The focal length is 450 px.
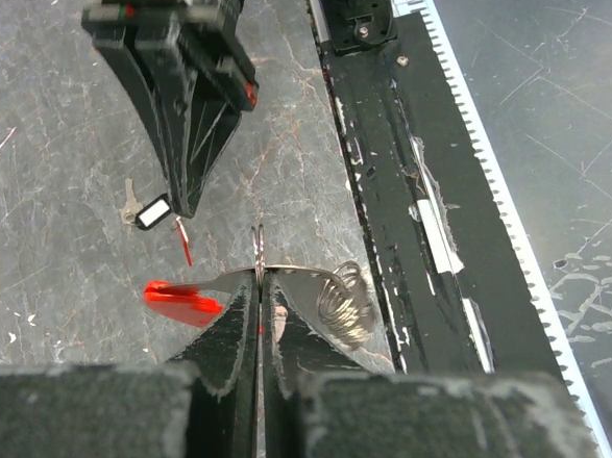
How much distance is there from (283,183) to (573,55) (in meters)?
0.308

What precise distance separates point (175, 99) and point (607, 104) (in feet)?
1.301

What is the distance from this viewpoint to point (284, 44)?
50.5 centimetres

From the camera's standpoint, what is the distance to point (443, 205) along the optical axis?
1.355 ft

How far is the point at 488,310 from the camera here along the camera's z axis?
378 millimetres

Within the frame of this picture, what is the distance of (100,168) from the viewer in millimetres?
472

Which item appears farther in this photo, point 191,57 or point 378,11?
point 378,11

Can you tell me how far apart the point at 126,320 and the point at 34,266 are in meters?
0.123

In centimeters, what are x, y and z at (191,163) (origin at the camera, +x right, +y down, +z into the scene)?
(-7.4, -4.2, 28.3)

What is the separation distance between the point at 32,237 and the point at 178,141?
28.8cm

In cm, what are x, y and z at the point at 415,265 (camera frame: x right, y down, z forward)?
(9.4, 3.2, 39.9)

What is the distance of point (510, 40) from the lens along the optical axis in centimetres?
47.2

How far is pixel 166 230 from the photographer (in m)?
0.437

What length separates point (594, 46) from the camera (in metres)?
0.458

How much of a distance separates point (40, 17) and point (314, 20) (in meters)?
0.373

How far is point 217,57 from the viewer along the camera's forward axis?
26.1cm

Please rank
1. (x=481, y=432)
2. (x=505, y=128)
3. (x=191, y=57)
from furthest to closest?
(x=505, y=128)
(x=191, y=57)
(x=481, y=432)

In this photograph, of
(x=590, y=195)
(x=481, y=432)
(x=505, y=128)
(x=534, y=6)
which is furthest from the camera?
(x=534, y=6)

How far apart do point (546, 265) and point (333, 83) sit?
26.6 centimetres

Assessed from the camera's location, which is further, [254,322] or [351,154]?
[351,154]

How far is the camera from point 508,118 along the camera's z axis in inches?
17.34

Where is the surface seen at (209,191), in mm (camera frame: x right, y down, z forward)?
(-98, -38, 448)
